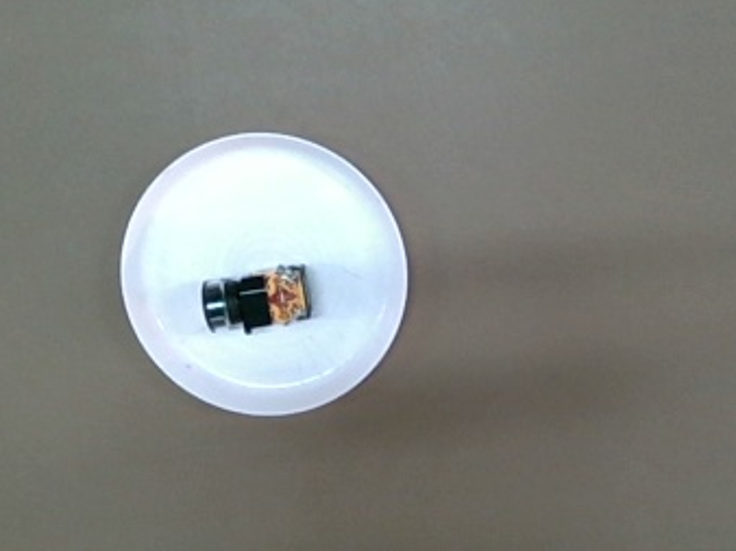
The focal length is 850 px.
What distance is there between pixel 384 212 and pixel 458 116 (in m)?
0.08

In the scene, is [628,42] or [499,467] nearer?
[628,42]

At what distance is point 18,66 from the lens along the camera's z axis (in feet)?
1.79

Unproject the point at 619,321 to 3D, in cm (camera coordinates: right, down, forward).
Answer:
(16.7, 3.1, 55.5)

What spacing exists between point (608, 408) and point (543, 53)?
9.36 inches

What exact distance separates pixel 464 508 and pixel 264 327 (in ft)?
0.61

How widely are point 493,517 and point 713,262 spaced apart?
227 millimetres

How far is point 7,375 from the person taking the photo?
578 mm

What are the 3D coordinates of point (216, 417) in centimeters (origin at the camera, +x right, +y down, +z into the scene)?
(-10.3, 9.7, 57.7)

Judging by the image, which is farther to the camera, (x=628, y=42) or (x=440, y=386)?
(x=440, y=386)

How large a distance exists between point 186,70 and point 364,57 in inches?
4.48

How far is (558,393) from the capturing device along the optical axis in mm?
564

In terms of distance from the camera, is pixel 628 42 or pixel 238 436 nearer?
pixel 628 42

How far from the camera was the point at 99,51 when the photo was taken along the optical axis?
542 mm

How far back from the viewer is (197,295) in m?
0.56

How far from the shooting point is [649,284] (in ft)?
1.81

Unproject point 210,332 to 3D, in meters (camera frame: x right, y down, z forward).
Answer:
(-0.104, 0.038, 0.562)

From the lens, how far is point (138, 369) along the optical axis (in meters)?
0.57

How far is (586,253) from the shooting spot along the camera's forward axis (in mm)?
550

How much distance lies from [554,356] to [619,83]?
0.18 metres

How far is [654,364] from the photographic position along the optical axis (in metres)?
0.56
